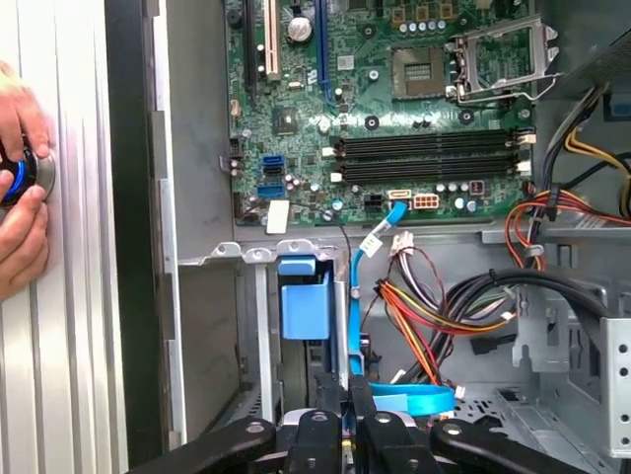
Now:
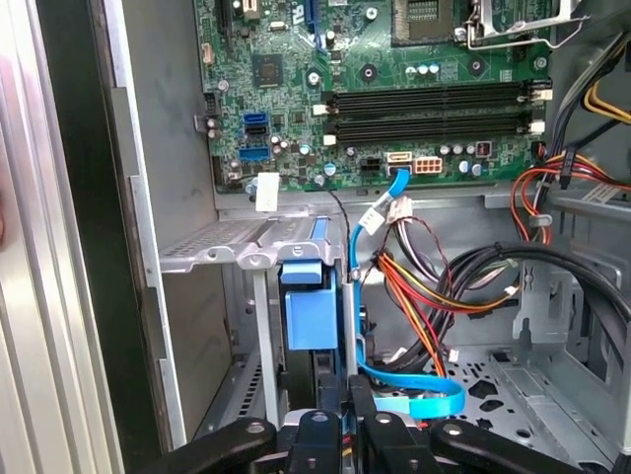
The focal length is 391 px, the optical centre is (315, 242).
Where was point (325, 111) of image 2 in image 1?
[333, 153]
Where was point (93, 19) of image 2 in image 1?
[145, 62]
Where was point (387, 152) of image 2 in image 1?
[389, 190]
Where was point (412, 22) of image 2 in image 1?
[409, 81]
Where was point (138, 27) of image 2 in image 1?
[179, 80]
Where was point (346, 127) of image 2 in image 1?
[352, 168]
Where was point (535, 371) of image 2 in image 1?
[544, 409]
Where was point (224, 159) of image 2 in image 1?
[244, 195]
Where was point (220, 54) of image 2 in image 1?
[245, 108]
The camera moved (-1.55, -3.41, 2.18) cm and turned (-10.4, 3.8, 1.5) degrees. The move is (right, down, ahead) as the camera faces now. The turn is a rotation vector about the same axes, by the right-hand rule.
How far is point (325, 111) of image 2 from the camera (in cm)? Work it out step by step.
Match in image 1: (333, 153)
Lens distortion: small
Corrected for the turn = (333, 153) rotated by (10.4, -3.8, -1.5) degrees = (304, 74)
Shift in y = 74 - 111 = -37 px
Pixels from centre = 74 - 242 = -168 px
Depth = (focal length · move down - pixels from centre · move ahead) / shift = (391 · (-3.41) - (-168) · 2.18) / (-37) = (-1333.31 - (-366.24)) / (-37) = -967.07 / (-37) = 26.1 cm
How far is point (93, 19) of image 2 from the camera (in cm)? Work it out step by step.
Match in image 1: (145, 62)
Lens distortion: small
Corrected for the turn = (145, 62) rotated by (10.4, -3.8, -1.5) degrees = (85, -36)
Shift in y = -36 - 19 = -55 px
Pixels from centre = -36 - 242 = -278 px
Depth = (focal length · move down - pixels from centre · move ahead) / shift = (391 · (-3.41) - (-278) · 2.18) / (-55) = (-1333.31 - (-606.04)) / (-55) = -727.27 / (-55) = 13.2 cm
